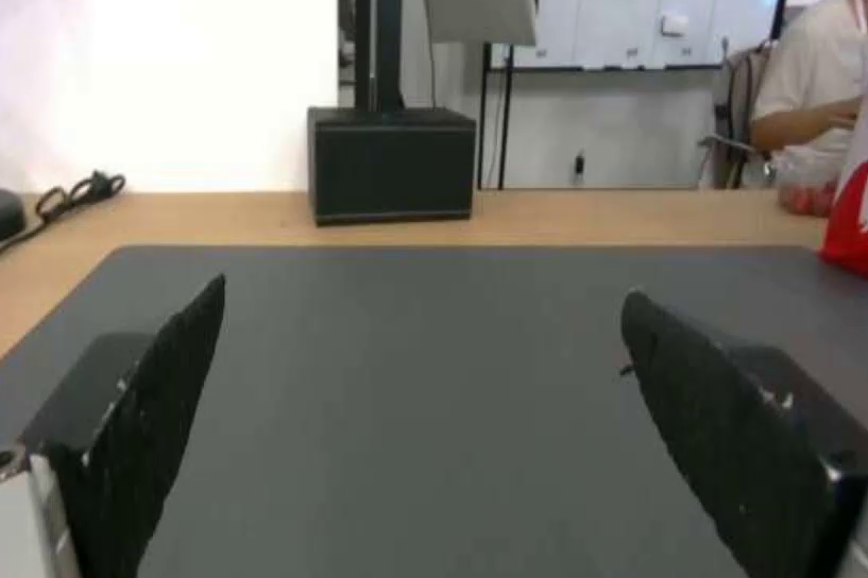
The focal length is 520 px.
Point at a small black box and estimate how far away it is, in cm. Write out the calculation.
Position in the image: (380, 167)
Edges: (309, 166), (472, 166)
Size in the image = 472 - 309 = 163 px
Actual size ≈ 19.7 cm
Distance from the camera = focal length × actual size / size in the image = 520 × 19.7 / 163 = 62.8 cm
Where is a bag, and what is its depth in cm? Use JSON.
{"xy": [858, 236], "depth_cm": 52.6}
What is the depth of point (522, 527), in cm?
25.7
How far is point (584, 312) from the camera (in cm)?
44.4
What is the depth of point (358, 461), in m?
0.291
